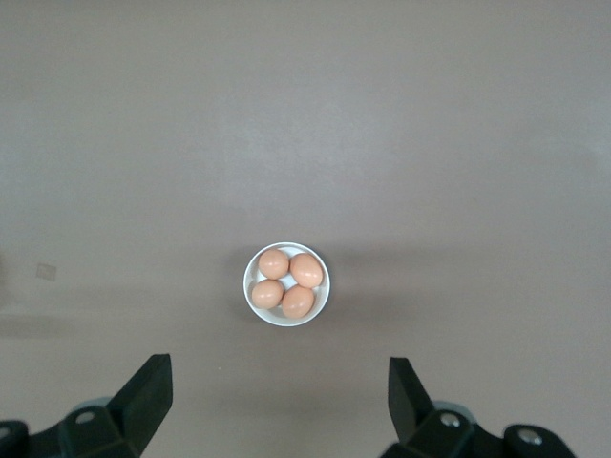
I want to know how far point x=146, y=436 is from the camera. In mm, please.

Point x=146, y=436 sits about 127 millimetres away.

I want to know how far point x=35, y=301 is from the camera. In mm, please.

Point x=35, y=301 sits about 564 millimetres away.

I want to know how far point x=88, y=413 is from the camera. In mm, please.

Point x=88, y=413 sits about 107 millimetres away.

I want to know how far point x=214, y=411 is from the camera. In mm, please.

Point x=214, y=411 sits about 581 millimetres away.

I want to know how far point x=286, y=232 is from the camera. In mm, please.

Point x=286, y=232 sits about 549 millimetres away.

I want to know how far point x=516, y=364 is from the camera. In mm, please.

Point x=516, y=364 sits about 567 millimetres away.

